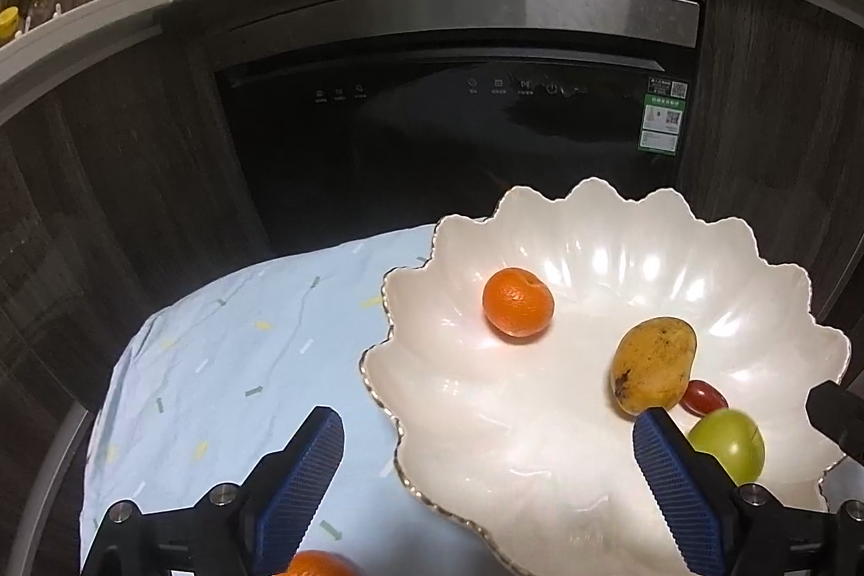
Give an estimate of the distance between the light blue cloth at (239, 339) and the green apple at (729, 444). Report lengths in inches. roughly 13.3 inches
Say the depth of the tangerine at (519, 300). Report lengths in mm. roughly 251 millimeters
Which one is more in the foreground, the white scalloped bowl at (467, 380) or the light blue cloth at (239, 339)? the white scalloped bowl
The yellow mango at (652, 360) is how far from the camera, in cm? roughly 21.3 centimeters
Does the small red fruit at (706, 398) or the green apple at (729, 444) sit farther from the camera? the small red fruit
